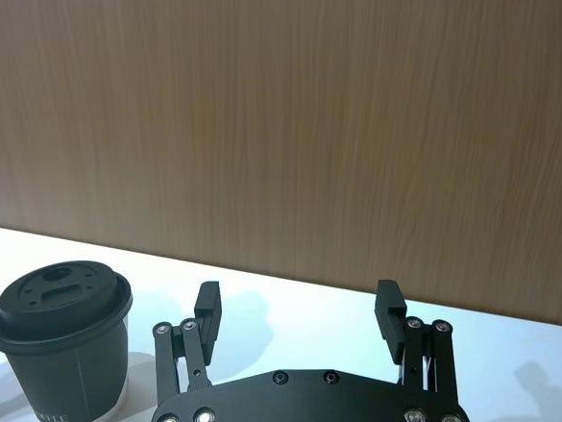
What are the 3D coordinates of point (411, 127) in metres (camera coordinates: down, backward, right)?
(-0.083, -0.376, 0.130)

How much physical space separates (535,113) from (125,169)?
0.459 m

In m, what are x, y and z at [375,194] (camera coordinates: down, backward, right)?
(-0.018, -0.411, 0.102)

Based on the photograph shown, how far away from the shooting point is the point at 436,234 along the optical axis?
0.409 meters

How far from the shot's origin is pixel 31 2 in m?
0.439

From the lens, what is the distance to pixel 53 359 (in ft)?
0.753

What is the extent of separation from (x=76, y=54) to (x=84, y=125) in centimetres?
8.6

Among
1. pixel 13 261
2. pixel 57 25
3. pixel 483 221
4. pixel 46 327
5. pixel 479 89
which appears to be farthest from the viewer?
pixel 13 261

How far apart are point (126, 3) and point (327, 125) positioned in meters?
0.260

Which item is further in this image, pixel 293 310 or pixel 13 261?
pixel 13 261

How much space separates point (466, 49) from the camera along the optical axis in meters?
0.340

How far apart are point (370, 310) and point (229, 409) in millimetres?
338

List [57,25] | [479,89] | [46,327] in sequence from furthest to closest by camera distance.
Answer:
1. [57,25]
2. [479,89]
3. [46,327]

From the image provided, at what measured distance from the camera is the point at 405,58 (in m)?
0.355

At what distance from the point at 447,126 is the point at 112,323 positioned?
33.7 cm

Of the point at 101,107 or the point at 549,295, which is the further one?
the point at 101,107

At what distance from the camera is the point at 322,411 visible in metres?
0.104

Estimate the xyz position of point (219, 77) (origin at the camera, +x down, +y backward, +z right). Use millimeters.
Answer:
(-146, -411, -67)

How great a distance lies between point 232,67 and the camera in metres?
0.403

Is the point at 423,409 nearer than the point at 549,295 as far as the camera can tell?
Yes

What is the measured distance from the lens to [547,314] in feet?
1.333

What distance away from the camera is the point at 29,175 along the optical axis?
537 mm

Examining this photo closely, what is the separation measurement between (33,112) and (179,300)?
32.6 cm
